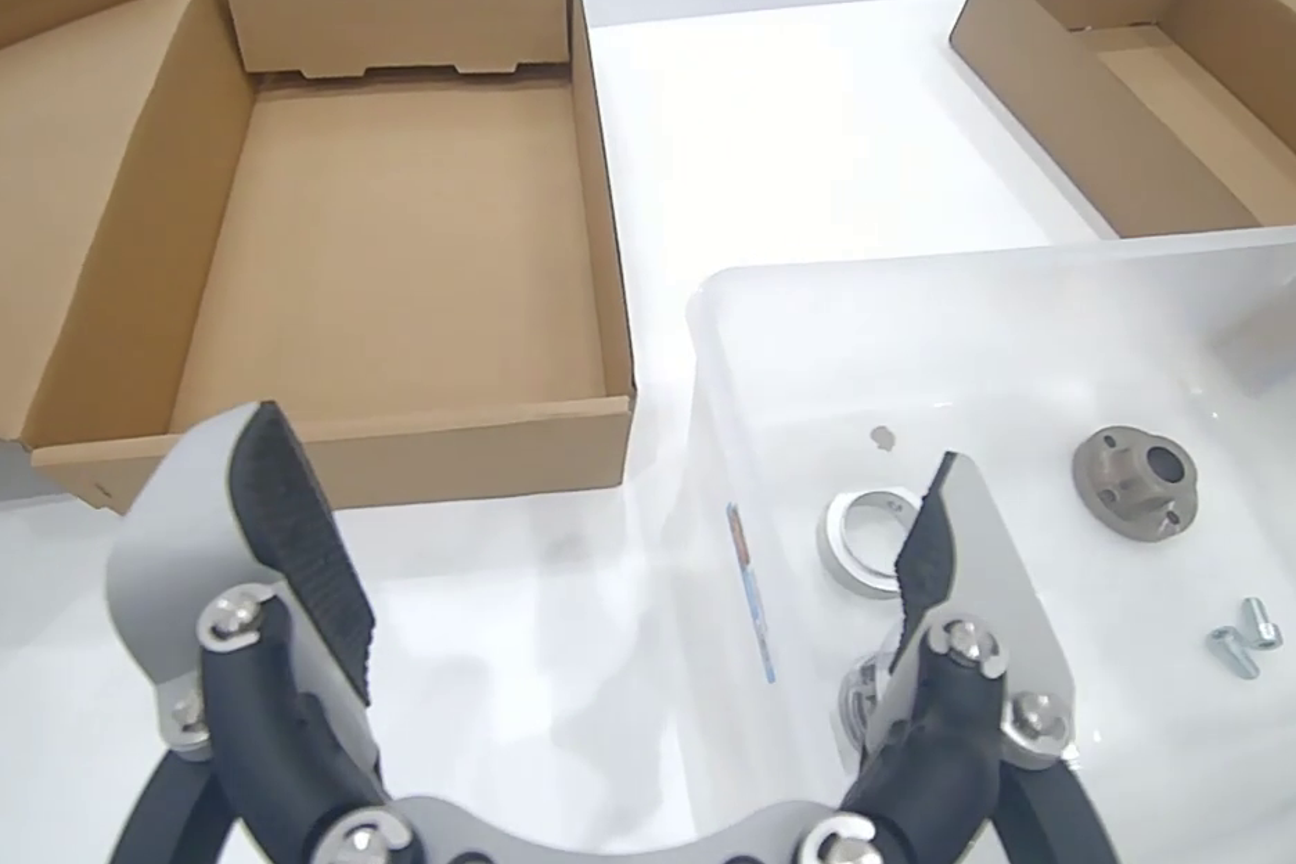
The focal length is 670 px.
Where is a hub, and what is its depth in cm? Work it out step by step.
Pixel: (1125, 478)
Endpoints: (1120, 536), (1149, 433)
Span in pixels = sqrt((1149 - 1120)^2 + (536 - 433)^2) = 107 px
True span ≈ 4.6 cm
Distance from the camera = focal length * true span / span in pixels = 670 * 4.6 / 107 = 28.8 cm
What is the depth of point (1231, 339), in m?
0.307
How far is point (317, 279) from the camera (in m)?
0.342
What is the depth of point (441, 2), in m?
0.385
